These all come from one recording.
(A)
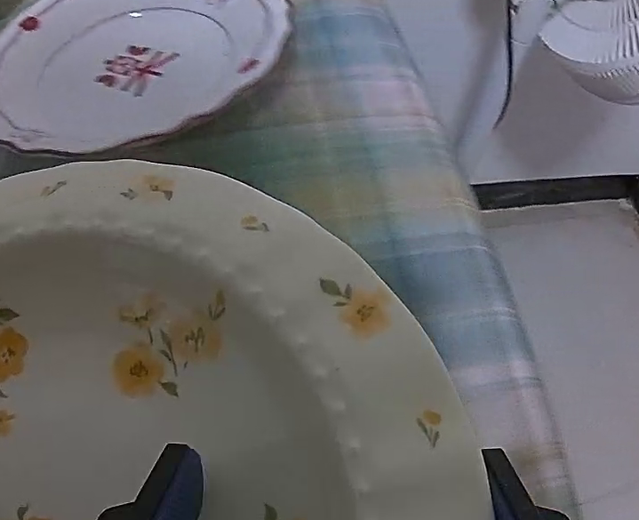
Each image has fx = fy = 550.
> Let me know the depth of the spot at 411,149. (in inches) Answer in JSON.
{"result_in": 10.2}
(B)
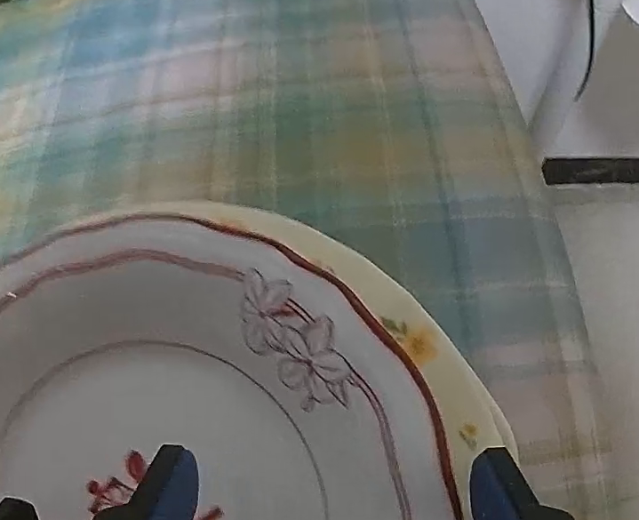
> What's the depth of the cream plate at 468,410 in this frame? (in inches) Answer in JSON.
{"result_in": 5.2}
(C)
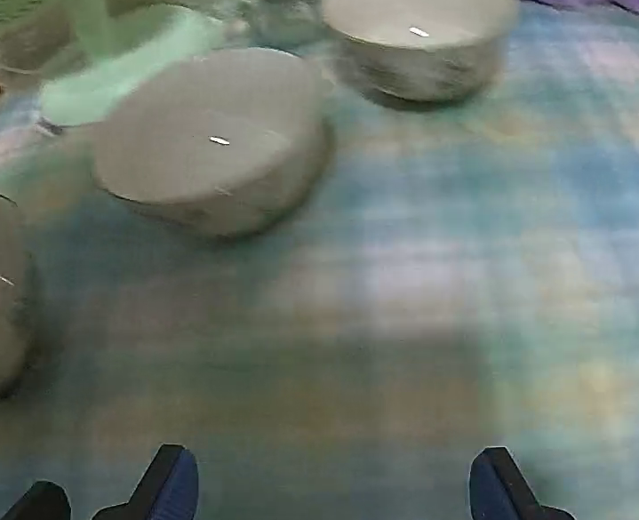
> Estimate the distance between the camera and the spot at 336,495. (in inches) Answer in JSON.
{"result_in": 8.4}
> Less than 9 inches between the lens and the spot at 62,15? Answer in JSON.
{"result": false}
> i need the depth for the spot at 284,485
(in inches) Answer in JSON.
{"result_in": 8.6}
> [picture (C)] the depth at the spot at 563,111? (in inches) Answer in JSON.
{"result_in": 13.2}
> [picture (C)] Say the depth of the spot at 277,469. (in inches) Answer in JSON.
{"result_in": 8.8}
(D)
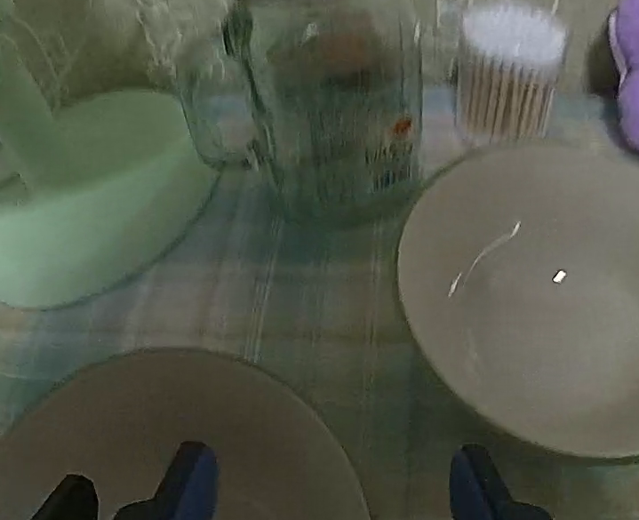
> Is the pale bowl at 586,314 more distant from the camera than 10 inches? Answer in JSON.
{"result": false}
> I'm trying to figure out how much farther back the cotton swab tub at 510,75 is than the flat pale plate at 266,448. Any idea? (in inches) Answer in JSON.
{"result_in": 4.1}
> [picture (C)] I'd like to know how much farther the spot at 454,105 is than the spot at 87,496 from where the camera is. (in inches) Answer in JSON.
{"result_in": 4.9}
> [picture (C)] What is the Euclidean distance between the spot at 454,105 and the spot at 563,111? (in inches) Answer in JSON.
{"result_in": 2.9}
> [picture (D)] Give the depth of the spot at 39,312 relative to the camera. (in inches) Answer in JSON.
{"result_in": 10.5}
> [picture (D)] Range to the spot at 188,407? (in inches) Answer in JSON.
{"result_in": 6.1}
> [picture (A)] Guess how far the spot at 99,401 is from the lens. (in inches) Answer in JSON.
{"result_in": 5.1}
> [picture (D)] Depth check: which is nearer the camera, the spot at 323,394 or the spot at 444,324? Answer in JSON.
{"result": "spot at 444,324"}
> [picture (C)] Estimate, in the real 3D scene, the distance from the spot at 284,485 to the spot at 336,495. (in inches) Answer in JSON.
{"result_in": 0.9}
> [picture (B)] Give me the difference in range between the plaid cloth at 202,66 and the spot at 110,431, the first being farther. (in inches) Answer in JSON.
{"result_in": 4.3}
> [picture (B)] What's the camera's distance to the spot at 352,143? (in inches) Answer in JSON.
{"result_in": 9.1}
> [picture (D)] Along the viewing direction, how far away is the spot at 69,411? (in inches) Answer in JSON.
{"result_in": 6.1}
